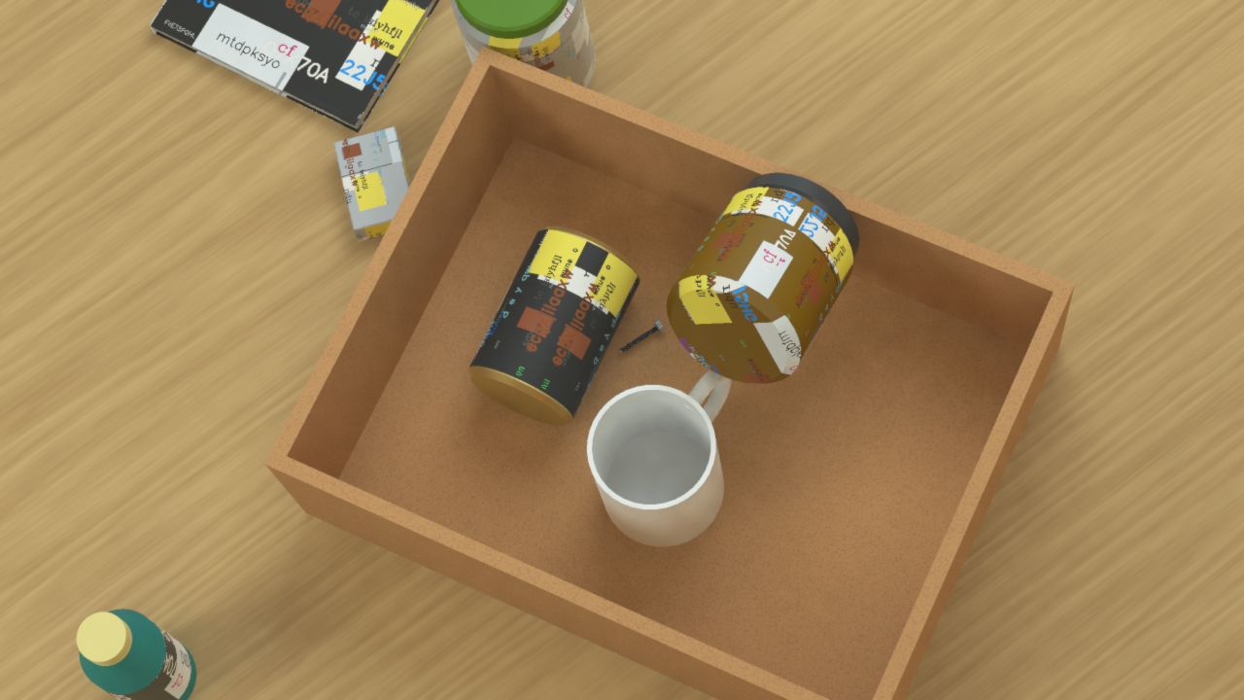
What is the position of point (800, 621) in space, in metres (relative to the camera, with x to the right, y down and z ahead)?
(0.112, 0.171, 1.579)

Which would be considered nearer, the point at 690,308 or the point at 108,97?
the point at 690,308

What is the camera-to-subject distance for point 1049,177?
165.9cm

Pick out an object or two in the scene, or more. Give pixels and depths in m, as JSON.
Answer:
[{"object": "jar", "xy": [764, 278], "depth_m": 1.476}, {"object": "box", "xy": [372, 180], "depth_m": 1.678}]

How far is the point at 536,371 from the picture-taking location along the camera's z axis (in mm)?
1570

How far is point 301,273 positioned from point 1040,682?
1.818 ft

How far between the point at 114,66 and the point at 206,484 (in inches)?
12.30

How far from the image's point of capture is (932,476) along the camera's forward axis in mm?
1600

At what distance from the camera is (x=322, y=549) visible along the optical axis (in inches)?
63.96

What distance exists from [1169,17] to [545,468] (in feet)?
1.696

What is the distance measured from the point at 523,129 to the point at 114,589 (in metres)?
0.403

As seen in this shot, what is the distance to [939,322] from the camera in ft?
5.353

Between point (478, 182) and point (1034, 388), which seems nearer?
point (1034, 388)

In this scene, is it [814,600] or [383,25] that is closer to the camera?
[814,600]

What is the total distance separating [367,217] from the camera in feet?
5.479

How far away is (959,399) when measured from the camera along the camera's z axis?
161.4 cm

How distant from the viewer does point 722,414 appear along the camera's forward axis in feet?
5.333

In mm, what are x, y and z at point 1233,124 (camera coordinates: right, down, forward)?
(404, -148, 1659)
